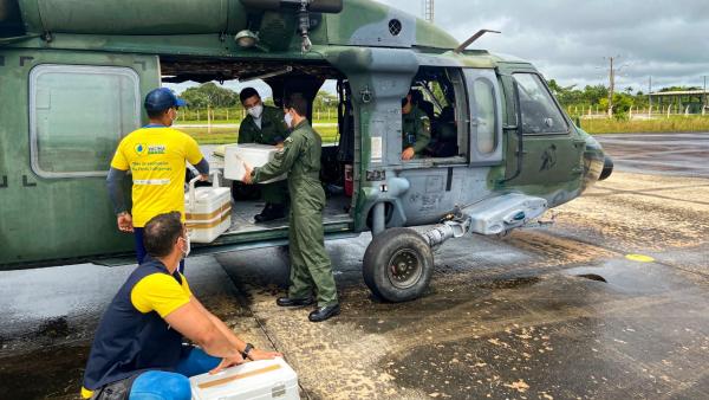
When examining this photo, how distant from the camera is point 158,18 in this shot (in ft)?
15.2

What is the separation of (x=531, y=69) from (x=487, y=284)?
2.58 metres

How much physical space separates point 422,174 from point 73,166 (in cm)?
327

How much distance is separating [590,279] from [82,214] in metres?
5.28

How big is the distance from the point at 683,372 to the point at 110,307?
3.98 metres

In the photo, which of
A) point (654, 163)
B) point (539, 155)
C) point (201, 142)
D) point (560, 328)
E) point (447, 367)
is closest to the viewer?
point (447, 367)

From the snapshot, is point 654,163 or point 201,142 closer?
point 654,163

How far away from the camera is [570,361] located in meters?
4.32

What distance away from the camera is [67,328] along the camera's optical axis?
503cm

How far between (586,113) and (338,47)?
254 feet

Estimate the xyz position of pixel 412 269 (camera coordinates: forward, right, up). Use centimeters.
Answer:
(560, 59, -69)

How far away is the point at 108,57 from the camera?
179 inches

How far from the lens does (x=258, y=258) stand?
24.1ft

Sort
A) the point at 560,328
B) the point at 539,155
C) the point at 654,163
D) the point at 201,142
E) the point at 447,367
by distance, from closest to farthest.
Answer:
the point at 447,367 → the point at 560,328 → the point at 539,155 → the point at 654,163 → the point at 201,142

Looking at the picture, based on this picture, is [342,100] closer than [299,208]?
No

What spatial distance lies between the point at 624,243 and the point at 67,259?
7.11 metres

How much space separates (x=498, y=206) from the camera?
604 cm

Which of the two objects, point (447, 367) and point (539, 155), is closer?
point (447, 367)

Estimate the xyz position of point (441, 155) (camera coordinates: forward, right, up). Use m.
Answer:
(6.53, 1.02, 0.52)

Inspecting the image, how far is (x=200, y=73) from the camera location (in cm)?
651

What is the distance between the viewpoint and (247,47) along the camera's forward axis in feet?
16.6

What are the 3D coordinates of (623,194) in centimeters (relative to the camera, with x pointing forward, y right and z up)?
(1215, 585, 12)

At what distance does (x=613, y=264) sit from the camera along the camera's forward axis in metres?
6.97
